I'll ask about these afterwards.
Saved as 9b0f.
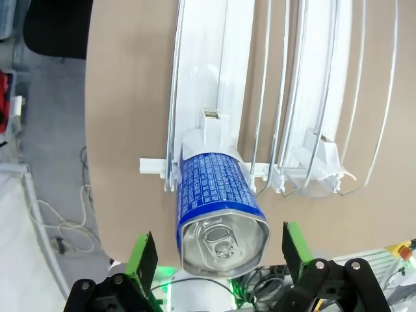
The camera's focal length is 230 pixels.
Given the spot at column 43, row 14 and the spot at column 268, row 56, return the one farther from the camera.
the spot at column 43, row 14
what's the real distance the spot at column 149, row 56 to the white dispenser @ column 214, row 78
0.066 metres
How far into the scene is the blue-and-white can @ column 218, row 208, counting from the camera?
0.112 metres
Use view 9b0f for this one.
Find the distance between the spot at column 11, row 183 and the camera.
1.045 metres
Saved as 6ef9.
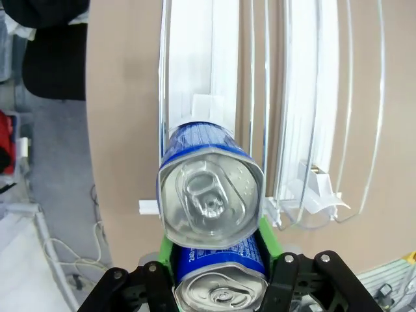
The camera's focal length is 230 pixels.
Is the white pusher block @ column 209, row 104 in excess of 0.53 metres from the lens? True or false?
false
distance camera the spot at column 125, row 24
0.191 metres
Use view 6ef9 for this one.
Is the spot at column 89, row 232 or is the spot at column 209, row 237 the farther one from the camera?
the spot at column 89, row 232
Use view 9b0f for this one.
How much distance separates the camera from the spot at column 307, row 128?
0.239 metres
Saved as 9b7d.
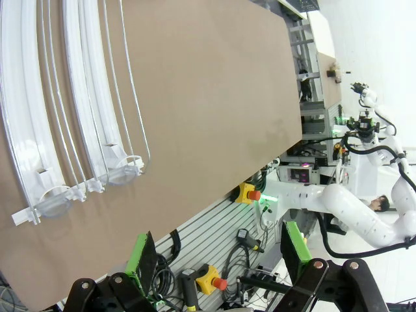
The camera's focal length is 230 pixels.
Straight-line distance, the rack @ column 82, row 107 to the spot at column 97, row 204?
0.159 metres
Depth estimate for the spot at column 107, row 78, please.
0.350 metres
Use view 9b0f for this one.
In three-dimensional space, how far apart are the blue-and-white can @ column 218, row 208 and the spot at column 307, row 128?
0.173 metres
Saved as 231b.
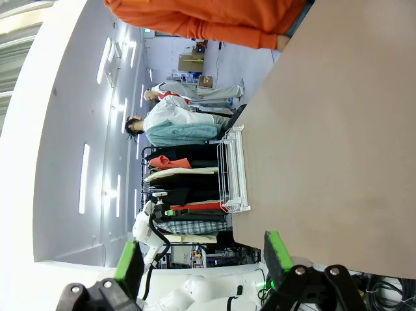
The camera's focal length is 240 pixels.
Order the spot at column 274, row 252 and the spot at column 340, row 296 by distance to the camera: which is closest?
the spot at column 340, row 296
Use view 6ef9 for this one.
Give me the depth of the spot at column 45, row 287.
1.134 metres
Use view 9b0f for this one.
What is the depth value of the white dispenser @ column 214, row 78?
0.211 metres
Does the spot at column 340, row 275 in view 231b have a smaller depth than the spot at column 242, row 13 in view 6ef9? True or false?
true
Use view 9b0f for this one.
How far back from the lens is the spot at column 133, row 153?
0.239 metres
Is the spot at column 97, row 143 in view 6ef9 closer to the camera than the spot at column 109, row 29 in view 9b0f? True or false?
false
